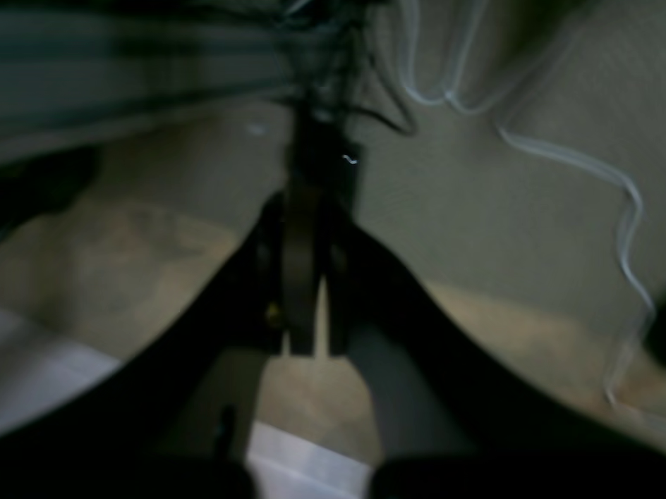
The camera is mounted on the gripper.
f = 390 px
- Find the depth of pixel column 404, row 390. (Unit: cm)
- That's 6.7 cm.
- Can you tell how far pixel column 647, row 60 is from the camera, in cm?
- 23.2 cm or so.
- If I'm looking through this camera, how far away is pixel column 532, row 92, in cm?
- Its depth is about 25.5 cm.
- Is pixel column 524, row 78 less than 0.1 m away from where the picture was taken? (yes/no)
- No
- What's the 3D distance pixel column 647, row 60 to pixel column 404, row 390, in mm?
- Just about 274 mm.
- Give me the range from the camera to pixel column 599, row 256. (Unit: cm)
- Roughly 28.6 cm.
